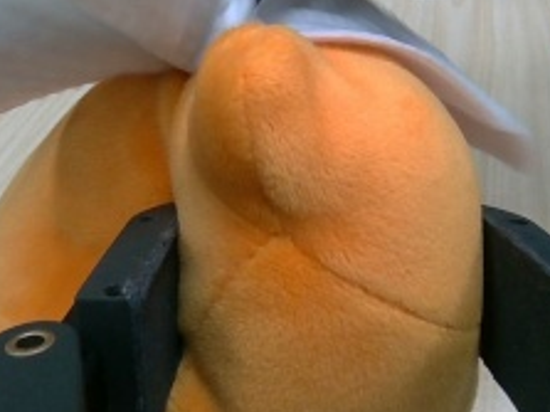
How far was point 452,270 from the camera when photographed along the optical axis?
8.2 cm

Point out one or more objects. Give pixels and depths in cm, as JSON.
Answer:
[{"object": "plush toy", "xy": [324, 282], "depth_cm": 7.5}]

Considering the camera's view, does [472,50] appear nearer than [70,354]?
No

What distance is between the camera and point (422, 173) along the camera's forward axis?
0.081 meters

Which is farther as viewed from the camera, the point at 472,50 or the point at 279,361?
the point at 472,50

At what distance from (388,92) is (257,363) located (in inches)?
1.82

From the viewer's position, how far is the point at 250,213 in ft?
0.254

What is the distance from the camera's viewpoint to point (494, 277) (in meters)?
0.088

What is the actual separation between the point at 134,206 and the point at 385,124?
0.047m

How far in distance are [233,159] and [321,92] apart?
0.66 inches

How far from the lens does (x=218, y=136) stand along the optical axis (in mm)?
75

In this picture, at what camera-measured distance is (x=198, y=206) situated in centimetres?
8.2

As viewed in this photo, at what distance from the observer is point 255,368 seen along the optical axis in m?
0.074

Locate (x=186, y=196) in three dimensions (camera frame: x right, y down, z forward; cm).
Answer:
(-1.4, -0.2, 8.4)

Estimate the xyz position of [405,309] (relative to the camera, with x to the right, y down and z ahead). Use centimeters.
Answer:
(1.9, 1.5, 7.6)

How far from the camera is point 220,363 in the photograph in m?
0.077

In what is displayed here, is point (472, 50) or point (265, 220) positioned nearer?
point (265, 220)
